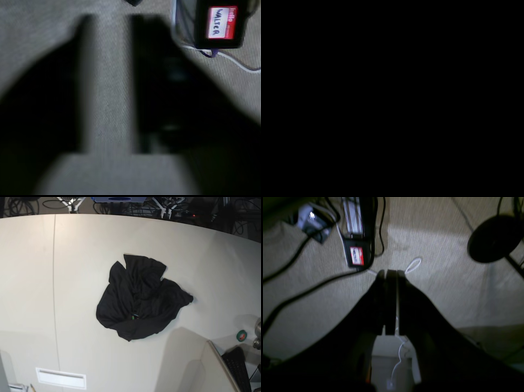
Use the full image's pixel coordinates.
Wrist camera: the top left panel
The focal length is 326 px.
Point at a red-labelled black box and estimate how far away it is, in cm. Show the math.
Location: (223, 23)
Edges: (195, 16), (247, 16)
Size in the image = 247 - 195 = 52 px
Actual size ~ 9.8 cm
Depth = focal length * actual size / size in the image = 326 * 9.8 / 52 = 61.4 cm
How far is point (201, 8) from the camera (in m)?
0.62
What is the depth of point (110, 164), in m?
0.86
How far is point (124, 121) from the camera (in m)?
0.80
